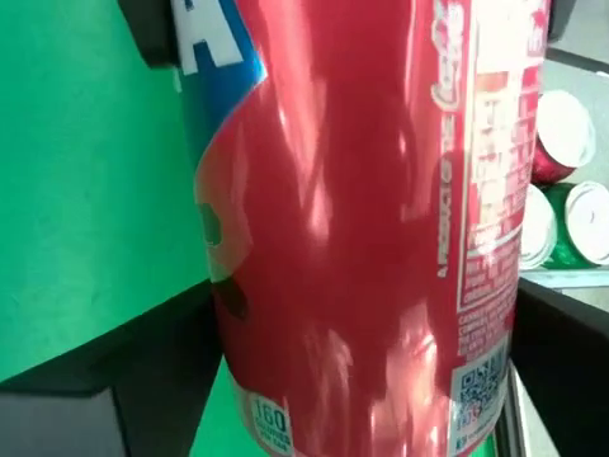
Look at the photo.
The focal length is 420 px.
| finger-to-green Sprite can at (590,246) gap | 21.8 cm |
